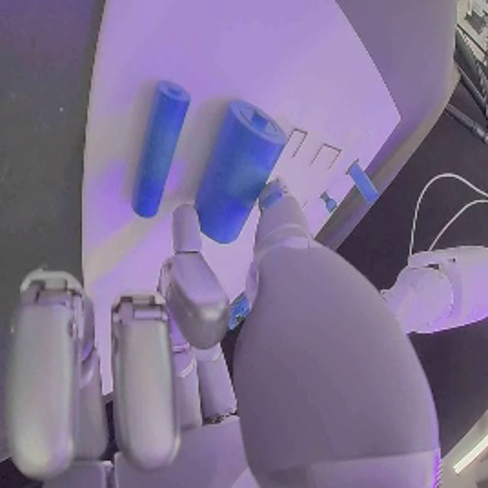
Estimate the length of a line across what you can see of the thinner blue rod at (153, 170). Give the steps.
Real size ≈ 4.9 cm
Endpoints: (142, 217), (174, 86)
Size in the image = √((174 - 142)² + (217 - 86)²) = 135 px
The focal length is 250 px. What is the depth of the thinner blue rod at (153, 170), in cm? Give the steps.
Distance = focal length · real size / size in the image = 250 · 4.9 / 135 = 9.1 cm
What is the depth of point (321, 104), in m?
0.156
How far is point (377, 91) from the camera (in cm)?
19.5
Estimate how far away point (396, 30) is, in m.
0.142
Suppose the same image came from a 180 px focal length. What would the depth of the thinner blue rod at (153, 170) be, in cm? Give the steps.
Distance = focal length · real size / size in the image = 180 · 4.9 / 135 = 6.5 cm
